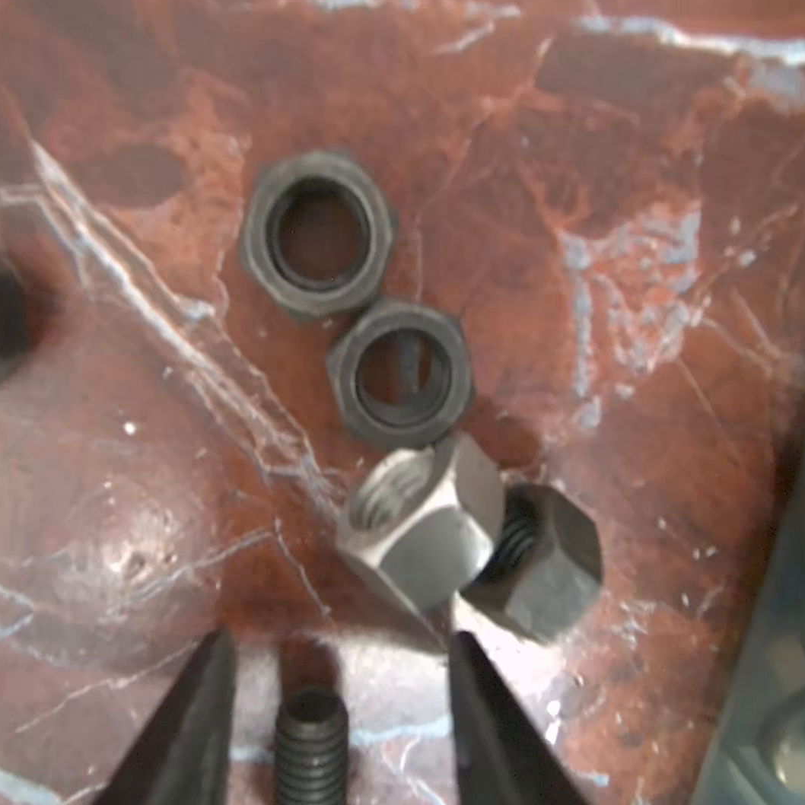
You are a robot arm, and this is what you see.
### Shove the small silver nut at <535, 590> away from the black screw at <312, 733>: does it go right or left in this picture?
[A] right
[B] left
[A]

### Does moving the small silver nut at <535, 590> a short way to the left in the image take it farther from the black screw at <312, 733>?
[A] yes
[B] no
[B]

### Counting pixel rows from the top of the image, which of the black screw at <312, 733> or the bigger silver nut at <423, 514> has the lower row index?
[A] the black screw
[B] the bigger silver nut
[B]

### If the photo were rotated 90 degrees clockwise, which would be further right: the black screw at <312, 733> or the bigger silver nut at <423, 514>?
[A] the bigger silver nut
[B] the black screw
[A]

